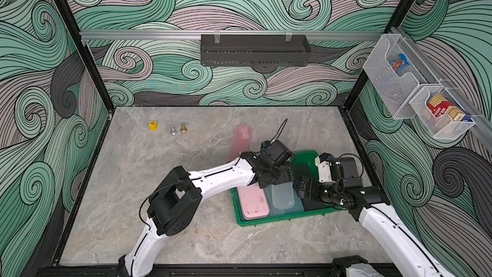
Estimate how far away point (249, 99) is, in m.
1.25
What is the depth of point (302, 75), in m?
1.14
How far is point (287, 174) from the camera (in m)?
0.79
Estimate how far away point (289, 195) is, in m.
0.84
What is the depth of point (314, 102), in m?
1.27
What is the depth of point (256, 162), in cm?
66.0
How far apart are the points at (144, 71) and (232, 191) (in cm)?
66.2
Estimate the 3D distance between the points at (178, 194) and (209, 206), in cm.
12.8
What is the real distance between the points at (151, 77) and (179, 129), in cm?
27.2
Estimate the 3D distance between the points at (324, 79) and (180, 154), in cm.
74.4
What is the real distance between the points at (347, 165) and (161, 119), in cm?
83.1
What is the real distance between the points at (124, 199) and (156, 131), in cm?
33.2
